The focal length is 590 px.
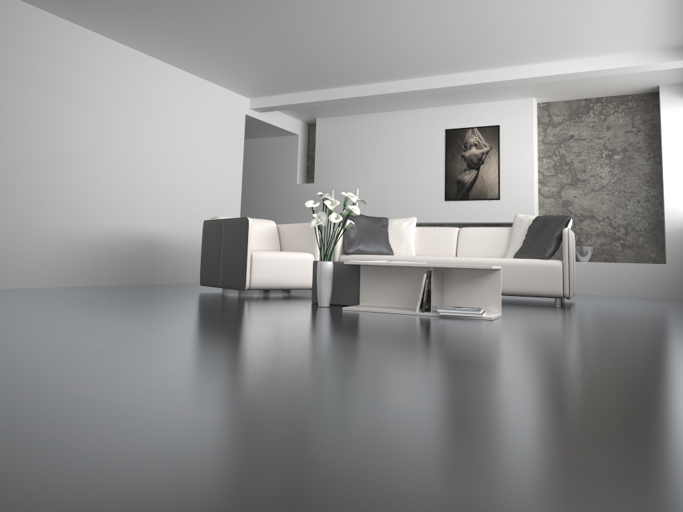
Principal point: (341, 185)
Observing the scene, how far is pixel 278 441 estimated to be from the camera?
1050 mm

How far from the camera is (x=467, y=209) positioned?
7885 mm

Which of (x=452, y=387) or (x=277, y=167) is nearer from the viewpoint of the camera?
(x=452, y=387)

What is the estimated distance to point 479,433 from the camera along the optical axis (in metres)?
1.14

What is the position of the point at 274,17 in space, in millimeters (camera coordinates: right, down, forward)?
(-610, -1534, 5341)

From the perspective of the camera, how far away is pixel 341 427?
45.3 inches

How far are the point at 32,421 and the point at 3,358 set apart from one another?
78cm

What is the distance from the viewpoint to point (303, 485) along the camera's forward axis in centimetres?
85

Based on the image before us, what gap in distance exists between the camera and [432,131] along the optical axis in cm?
825

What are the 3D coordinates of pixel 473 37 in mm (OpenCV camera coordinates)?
(1279, -1436, 5675)

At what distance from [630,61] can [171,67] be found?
4.97m

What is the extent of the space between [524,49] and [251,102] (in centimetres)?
378

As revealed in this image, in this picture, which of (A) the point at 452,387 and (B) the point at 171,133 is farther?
(B) the point at 171,133

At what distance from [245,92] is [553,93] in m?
3.98

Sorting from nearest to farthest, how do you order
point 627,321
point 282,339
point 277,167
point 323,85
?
point 282,339 → point 627,321 → point 323,85 → point 277,167

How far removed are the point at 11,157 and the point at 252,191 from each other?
15.5 ft

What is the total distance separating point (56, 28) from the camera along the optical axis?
5455 millimetres

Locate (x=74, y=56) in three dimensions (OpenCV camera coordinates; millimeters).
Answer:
(-2556, -1237, 5620)

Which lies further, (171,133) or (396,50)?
(171,133)

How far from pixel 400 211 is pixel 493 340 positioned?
579 cm

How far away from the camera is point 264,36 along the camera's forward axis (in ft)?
19.1

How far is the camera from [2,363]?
169cm

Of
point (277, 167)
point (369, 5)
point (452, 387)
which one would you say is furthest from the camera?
point (277, 167)
